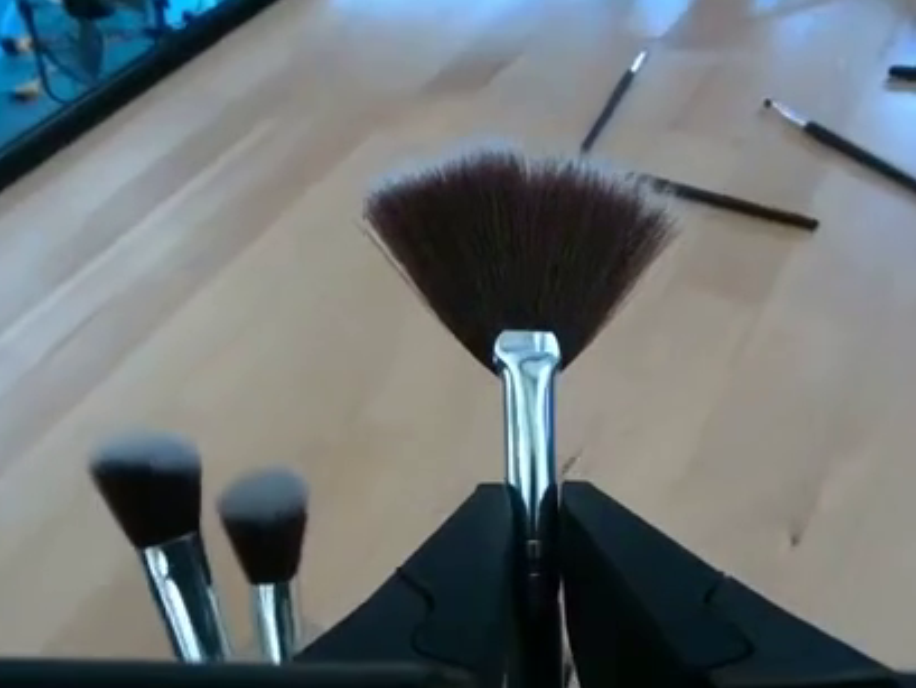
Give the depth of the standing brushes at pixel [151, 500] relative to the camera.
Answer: 16.4 cm or so.
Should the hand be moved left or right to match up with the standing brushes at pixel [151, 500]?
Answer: Left, as far as I can tell.
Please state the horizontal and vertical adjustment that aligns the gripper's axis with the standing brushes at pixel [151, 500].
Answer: In the gripper's frame, pointing the fingers straight at the standing brushes at pixel [151, 500] calls for a shift of 7.7 cm to the left and 2.5 cm down.
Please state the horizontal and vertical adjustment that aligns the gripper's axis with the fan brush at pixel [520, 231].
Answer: I'd say 0.2 cm to the right and 3.9 cm up.
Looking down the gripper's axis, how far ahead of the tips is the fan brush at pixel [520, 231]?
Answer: About 2.0 cm.
